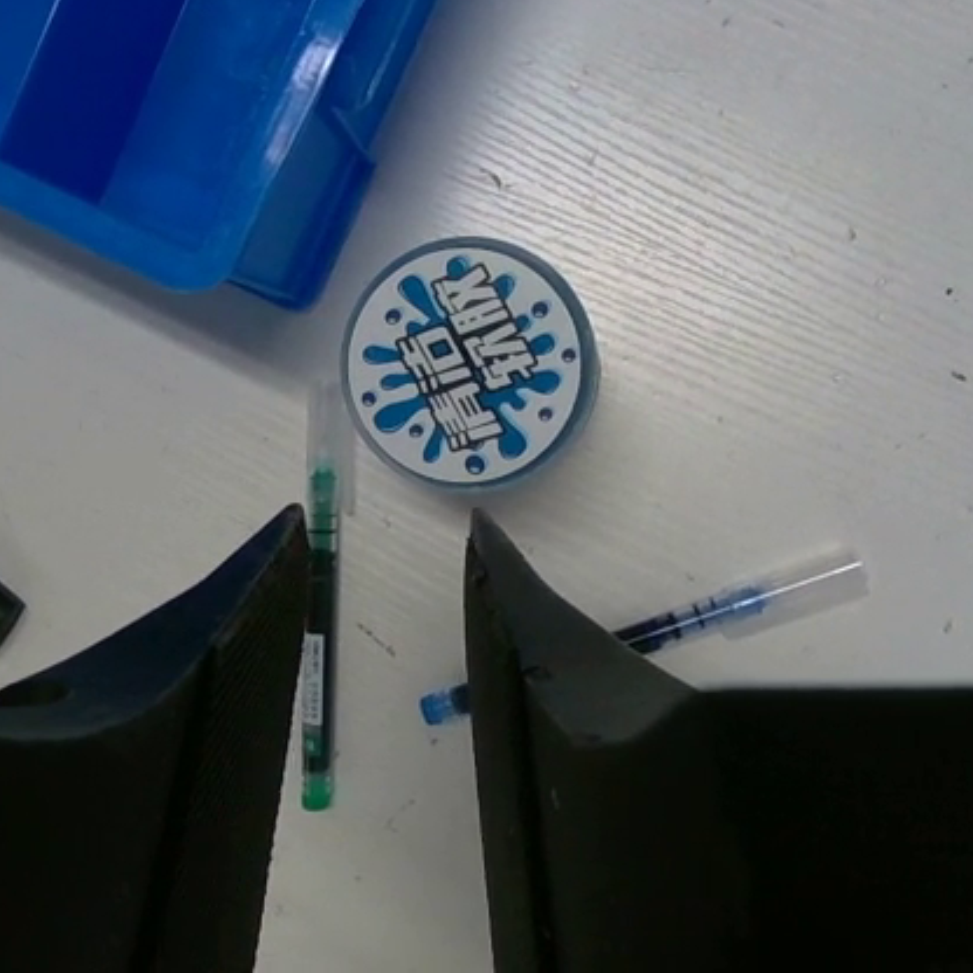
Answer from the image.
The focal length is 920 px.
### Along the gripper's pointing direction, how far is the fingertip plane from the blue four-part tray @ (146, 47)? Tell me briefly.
The gripper's remaining advance to be level with the blue four-part tray @ (146, 47) is 0.205 m.

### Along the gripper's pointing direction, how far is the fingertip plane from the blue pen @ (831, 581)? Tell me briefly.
The gripper's remaining advance to be level with the blue pen @ (831, 581) is 0.056 m.

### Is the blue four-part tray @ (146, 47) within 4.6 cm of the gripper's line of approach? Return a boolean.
false

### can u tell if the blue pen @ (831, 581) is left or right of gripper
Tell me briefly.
Relative to my fingers, the blue pen @ (831, 581) is on my right.

